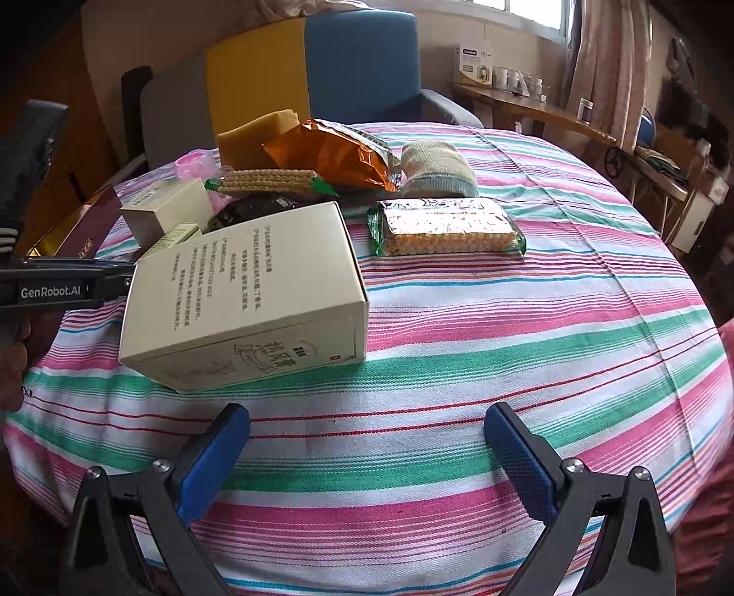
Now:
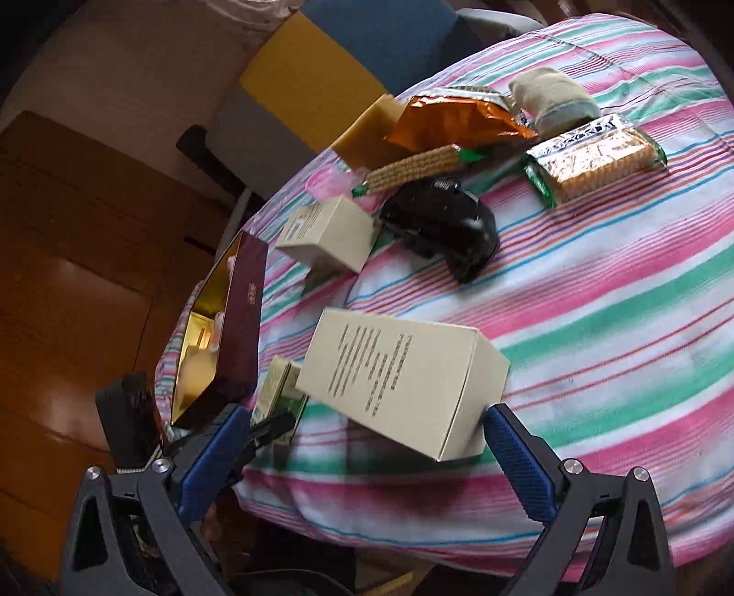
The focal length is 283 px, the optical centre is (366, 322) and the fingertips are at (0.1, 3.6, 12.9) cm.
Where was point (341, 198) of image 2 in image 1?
[194, 182]
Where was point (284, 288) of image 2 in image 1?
[112, 255]
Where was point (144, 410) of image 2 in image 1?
out of view
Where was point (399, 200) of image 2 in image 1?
[240, 205]
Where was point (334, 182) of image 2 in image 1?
[201, 168]
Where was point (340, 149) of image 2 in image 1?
[223, 140]
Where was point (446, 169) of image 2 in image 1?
[294, 191]
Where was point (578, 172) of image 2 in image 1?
[418, 231]
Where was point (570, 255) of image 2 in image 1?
[374, 301]
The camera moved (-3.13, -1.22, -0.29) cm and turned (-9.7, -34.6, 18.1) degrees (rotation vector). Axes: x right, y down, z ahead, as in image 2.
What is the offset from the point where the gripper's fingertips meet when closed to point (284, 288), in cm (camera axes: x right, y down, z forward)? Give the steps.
In image 1: (112, 255)
Lens distortion: too large to triangulate
Depth ≈ 33.5 cm
Right of the camera ≈ -10.0 cm
Down from the camera ≈ -4.1 cm
From the fingertips = (right, down, depth) − fingertips = (-10.0, -4.1, 33.5) − (0.1, 3.6, 12.9) = (-10.1, -7.7, 20.6) cm
Between the fingers? no
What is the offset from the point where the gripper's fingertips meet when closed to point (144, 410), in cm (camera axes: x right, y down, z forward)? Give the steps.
In image 1: out of view, so can't triangulate
Depth ≈ 17.1 cm
Right of the camera ≈ -18.3 cm
Down from the camera ≈ 7.2 cm
From the fingertips = (right, down, depth) − fingertips = (-18.3, 7.2, 17.1) − (0.1, 3.6, 12.9) = (-18.4, 3.6, 4.2) cm
Between the fingers? no
